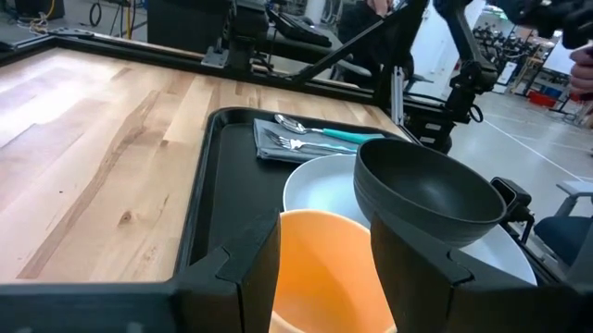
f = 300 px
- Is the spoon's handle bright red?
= No, it's teal.
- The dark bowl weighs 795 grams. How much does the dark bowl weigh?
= The dark bowl weighs 795 grams.
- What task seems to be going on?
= Arranging or clearing dishes on a tray
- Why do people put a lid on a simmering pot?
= A lid keeps heat and steam in, so the food cooks faster and loses less water.
- Is the distance from the camera to the surface at [65, 47] smaller than the distance from the camera to the cup near [323, 268]? Reply YES or NO.
= NO
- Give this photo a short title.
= Robot handling tableware at a table
